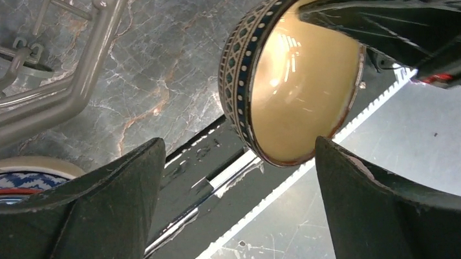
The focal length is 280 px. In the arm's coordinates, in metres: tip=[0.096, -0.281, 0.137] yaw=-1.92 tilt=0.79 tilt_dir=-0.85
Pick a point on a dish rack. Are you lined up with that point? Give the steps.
Dish rack: at (44, 105)
Where the gripper would land, going straight down: (179, 103)
Error right in the picture ≈ -0.079 m
Error up in the picture ≈ 0.033 m
Picture right, in the arm's axes = (cos(yaw), sin(yaw)) = (cos(-1.92), sin(-1.92)) = (-0.342, -0.940)
Picture up, in the arm's axes = (-sin(yaw), cos(yaw)) = (0.940, -0.342)
Move = error right × picture right + error up × picture up = -0.079 × (-0.342, -0.940) + 0.033 × (0.940, -0.342) = (0.058, 0.063) m
New position = tip + move = (0.096, -0.281) + (0.058, 0.063) = (0.154, -0.218) m
Length of the move = √(0.058² + 0.063²) = 0.086 m
Lined up (within 0.02 m)? 0.086 ≥ 0.02, so no
